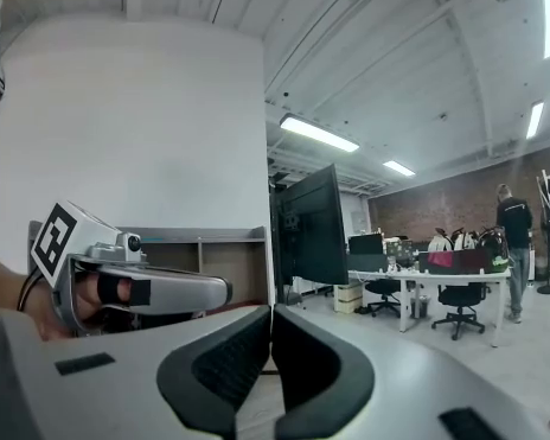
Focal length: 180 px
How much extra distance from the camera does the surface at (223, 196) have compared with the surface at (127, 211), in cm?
20 cm
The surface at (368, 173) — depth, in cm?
393 cm
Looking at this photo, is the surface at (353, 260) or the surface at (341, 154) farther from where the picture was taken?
the surface at (341, 154)
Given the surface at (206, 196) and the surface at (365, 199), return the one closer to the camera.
the surface at (206, 196)
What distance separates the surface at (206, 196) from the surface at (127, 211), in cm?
34 cm
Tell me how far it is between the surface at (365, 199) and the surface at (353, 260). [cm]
326 cm
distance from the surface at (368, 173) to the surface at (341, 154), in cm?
119 cm
